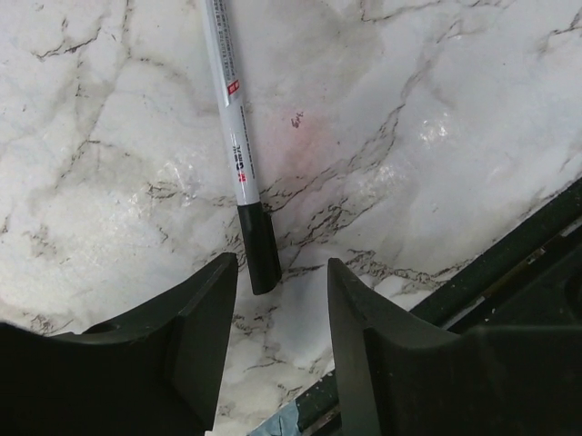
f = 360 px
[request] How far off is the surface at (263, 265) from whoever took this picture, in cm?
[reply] Roughly 16.0 centimeters.
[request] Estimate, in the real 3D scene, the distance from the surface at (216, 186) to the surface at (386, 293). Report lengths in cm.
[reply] roughly 9.7 centimeters
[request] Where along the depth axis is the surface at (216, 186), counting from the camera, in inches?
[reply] About 6.4 inches from the camera.
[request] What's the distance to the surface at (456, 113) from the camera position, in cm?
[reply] The camera is 16.1 centimeters from the surface at (456, 113).
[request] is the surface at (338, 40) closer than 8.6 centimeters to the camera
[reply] no
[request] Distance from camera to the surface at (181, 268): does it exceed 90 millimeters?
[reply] yes
